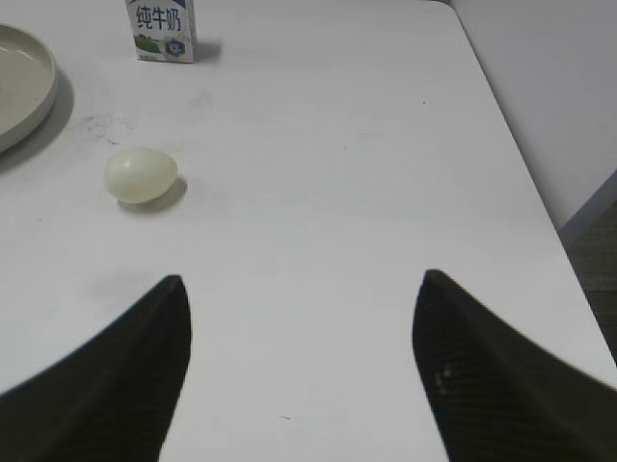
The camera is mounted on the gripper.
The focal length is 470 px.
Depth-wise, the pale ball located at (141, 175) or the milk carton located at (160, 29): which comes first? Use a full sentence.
Between the pale ball located at (141, 175) and the milk carton located at (160, 29), the lens is nearest to the pale ball.

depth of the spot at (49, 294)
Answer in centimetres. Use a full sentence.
Along the camera's viewing axis, the spot at (49, 294) is 36.6 cm out.

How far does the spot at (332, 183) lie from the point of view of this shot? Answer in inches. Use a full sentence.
The depth of the spot at (332, 183) is 17.1 in.

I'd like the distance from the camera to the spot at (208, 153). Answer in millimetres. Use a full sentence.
The spot at (208, 153) lies at roughly 455 mm from the camera.

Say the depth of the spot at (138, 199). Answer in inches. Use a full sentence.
Looking through the camera, the spot at (138, 199) is about 15.5 in away.

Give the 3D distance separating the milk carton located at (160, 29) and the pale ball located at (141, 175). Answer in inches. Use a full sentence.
The estimated distance from the pale ball located at (141, 175) to the milk carton located at (160, 29) is 8.2 in.

